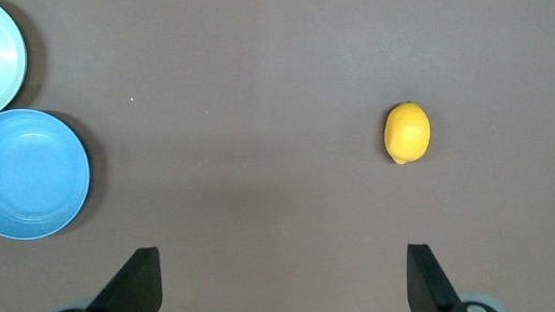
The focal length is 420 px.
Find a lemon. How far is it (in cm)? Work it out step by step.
Location: (408, 131)
Edges: (407, 102), (407, 162)
Size in pixels = 162 - 102 = 60 px
Actual size ~ 8.7 cm
Depth = focal length * actual size / size in pixels = 420 * 8.7 / 60 = 60.9 cm
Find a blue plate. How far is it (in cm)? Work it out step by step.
Location: (26, 172)
Edges: (26, 109), (26, 239)
Size in pixels = 239 - 109 = 130 px
Actual size ~ 19.7 cm
Depth = focal length * actual size / size in pixels = 420 * 19.7 / 130 = 63.6 cm
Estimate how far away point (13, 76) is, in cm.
62.7
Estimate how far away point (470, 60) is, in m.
0.642
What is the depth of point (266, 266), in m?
0.654
